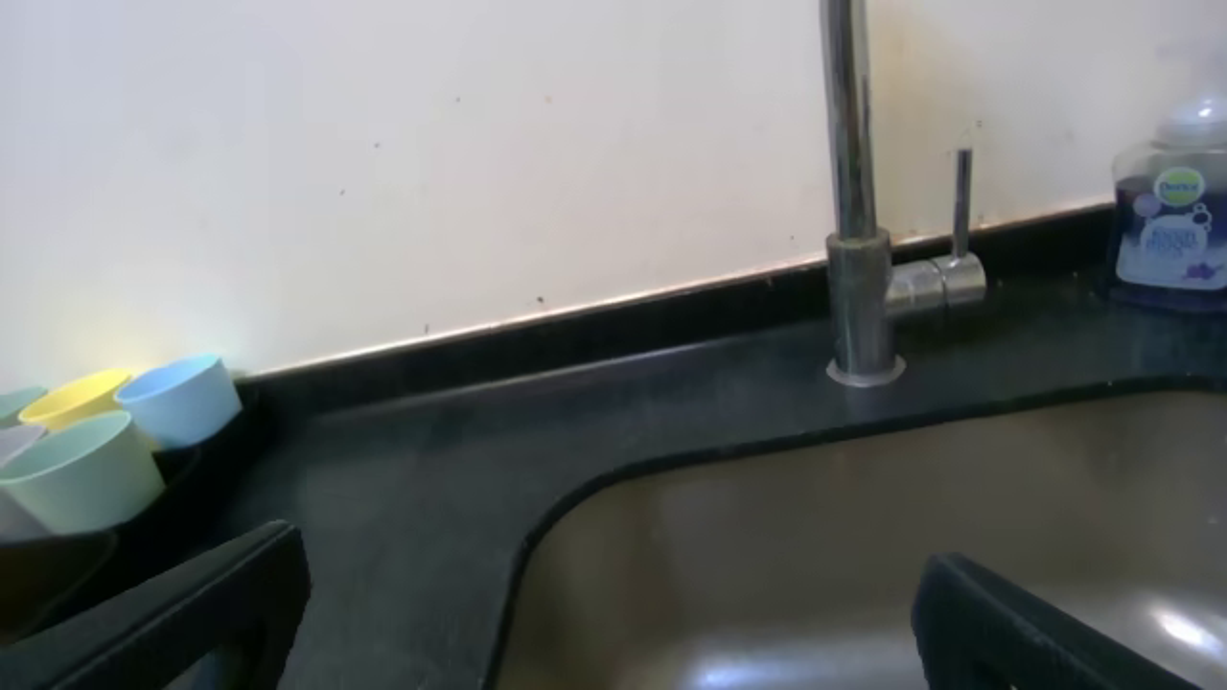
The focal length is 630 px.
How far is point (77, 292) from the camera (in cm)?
53.8
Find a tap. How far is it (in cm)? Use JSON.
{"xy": [879, 290], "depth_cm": 40.0}
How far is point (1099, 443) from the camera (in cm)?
35.6
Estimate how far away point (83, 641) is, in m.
0.064
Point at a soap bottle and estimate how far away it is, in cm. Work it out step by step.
Position in the image: (1170, 232)
Endpoints: (1165, 117), (1165, 307)
Size in the image = 307 − 117 = 190 px
Physical size ≈ 13.0 cm
Distance from the camera = focal length × physical size ÷ size in the image = 630 × 13.0 ÷ 190 = 43.1 cm
